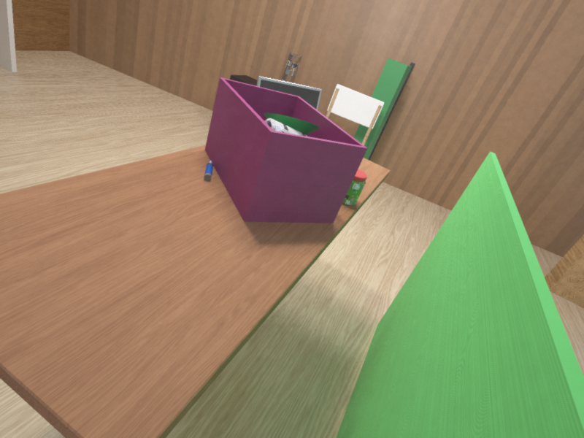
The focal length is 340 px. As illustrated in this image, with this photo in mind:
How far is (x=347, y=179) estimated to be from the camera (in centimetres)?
85.3

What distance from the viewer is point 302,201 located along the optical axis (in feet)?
2.73

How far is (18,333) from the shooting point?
41.9cm

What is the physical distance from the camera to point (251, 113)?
2.512 feet

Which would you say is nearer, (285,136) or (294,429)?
(285,136)

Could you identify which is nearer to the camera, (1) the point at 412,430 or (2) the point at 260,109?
(1) the point at 412,430

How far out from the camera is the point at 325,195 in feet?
2.79

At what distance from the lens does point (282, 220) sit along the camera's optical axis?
838 millimetres

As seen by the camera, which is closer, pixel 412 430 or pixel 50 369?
pixel 50 369

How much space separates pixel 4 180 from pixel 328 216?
1.88m

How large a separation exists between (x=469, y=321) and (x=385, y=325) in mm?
980

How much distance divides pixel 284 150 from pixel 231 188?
0.21m

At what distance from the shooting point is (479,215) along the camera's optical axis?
37.51 inches

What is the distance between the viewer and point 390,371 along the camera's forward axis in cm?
98.0

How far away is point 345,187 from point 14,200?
679mm

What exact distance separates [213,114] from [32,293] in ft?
2.20

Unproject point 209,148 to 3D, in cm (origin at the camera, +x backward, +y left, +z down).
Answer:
(-101.5, 24.3, -20.8)

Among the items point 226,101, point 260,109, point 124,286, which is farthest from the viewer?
point 260,109

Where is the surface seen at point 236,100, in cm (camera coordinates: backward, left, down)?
(-84.5, 13.7, -29.2)

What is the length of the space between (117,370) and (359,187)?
779mm

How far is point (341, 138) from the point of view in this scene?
2.915ft

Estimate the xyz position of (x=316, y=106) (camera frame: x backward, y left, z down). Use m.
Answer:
(-1.465, -0.104, -0.478)

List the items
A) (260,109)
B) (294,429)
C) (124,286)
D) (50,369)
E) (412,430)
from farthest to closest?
(294,429)
(260,109)
(412,430)
(124,286)
(50,369)
